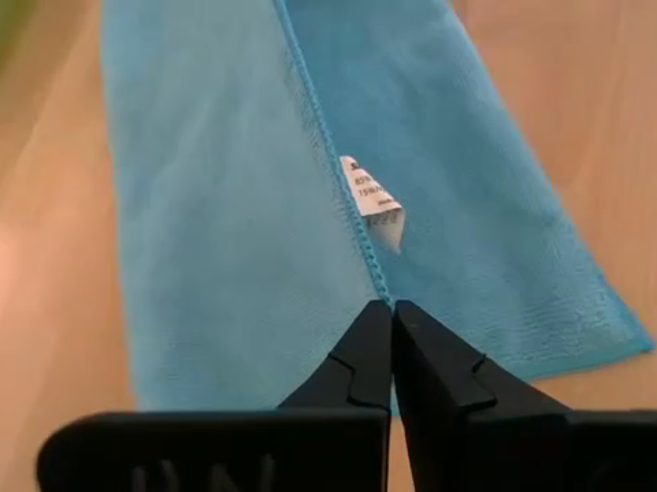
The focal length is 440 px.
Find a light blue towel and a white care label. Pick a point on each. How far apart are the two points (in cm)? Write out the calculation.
Light blue towel: pixel (323, 90), depth ≈ 22.8 cm
White care label: pixel (388, 211), depth ≈ 17.7 cm
Gap across the image ≈ 7.3 cm
Depth gap = 22.8 - 17.7 = 5.1 cm
Straight-line distance = sqrt(gap across the image^2 + depth gap^2) = sqrt(7.3^2 + 5.1^2) = 8.9 cm
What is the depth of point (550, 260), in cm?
17.5
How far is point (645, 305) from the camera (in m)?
0.162
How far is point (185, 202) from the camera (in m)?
0.224
